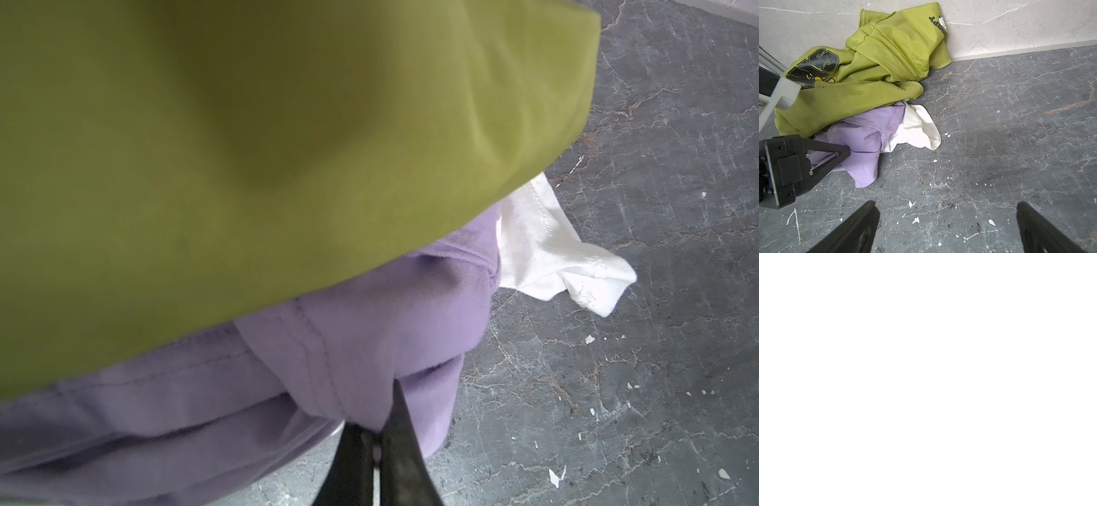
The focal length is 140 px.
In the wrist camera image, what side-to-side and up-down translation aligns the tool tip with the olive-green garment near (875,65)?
Go 13.3 cm left and 6.3 cm up.
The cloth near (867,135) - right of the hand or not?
No
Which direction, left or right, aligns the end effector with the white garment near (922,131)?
I'd say left.
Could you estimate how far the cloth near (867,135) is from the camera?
25.0 cm.
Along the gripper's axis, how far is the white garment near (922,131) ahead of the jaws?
About 15.7 cm.
